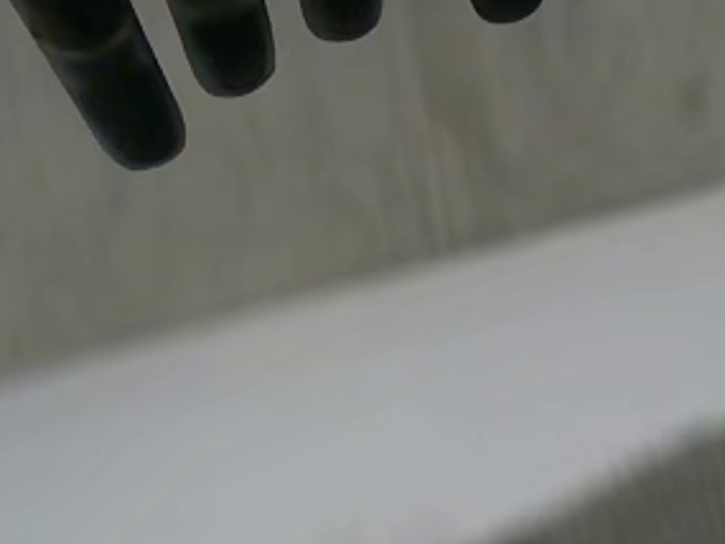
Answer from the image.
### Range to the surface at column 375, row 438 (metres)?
about 0.492 metres

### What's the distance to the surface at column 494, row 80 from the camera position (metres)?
about 0.727 metres

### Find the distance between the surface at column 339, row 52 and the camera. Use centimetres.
about 70.8 centimetres

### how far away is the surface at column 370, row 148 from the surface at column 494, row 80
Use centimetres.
about 10.1 centimetres

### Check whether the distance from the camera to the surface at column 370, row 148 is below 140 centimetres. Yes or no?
yes

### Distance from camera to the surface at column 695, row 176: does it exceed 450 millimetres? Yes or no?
yes

